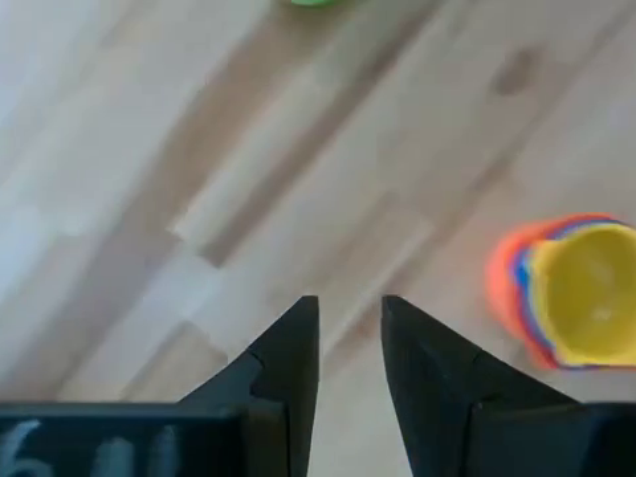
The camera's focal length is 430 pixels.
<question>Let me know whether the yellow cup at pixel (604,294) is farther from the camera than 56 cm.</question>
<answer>no</answer>
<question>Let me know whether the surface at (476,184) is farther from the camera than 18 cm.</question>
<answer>yes</answer>
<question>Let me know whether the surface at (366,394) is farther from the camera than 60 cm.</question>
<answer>no</answer>
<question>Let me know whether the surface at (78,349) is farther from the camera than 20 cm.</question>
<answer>yes</answer>
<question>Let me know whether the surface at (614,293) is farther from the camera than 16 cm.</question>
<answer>yes</answer>
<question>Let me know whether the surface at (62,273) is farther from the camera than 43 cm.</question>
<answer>no</answer>
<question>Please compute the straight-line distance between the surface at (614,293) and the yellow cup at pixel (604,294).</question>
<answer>The segment joining the surface at (614,293) and the yellow cup at pixel (604,294) has a length of 0.5 cm.</answer>
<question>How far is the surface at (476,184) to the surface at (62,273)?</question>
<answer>The surface at (62,273) lies at a distance from the surface at (476,184) of about 28.1 cm.</answer>
